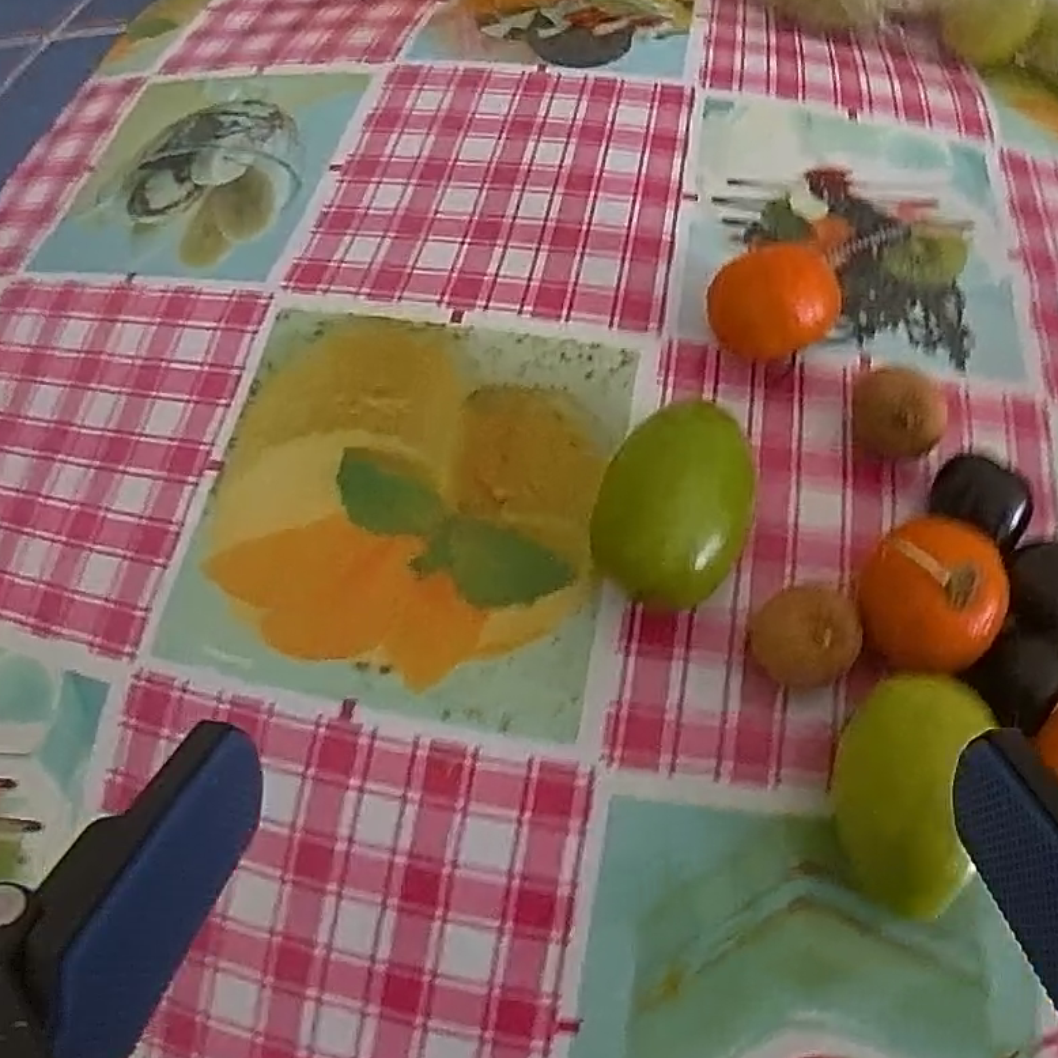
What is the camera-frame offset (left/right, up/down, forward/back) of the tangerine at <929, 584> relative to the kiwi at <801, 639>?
2.8 centimeters to the right, then 1.2 centimeters up, then 0.5 centimeters back
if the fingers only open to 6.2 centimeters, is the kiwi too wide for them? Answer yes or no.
No
